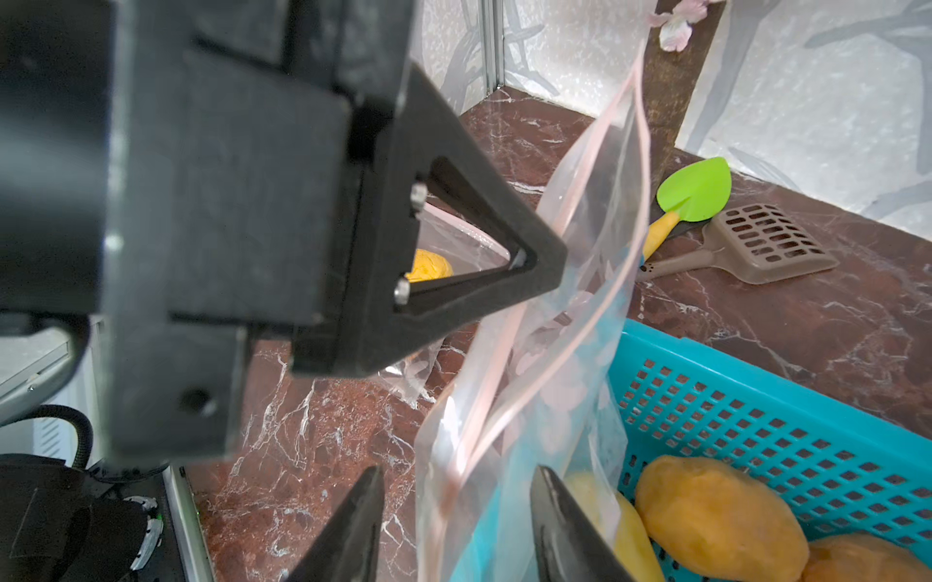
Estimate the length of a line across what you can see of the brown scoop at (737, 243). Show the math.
True span ≈ 8.0 cm
Opposite edges: (737, 207), (737, 278)
Span in pixels = 278 - 207 = 71 px
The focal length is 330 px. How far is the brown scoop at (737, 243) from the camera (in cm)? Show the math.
Depth = focal length · true span / span in pixels = 330 · 8.0 / 71 = 37.2 cm
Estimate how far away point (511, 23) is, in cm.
59.2
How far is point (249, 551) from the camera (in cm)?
28.7
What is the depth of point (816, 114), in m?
0.370
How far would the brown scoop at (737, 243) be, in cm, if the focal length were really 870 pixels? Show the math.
Depth = focal length · true span / span in pixels = 870 · 8.0 / 71 = 98.0 cm
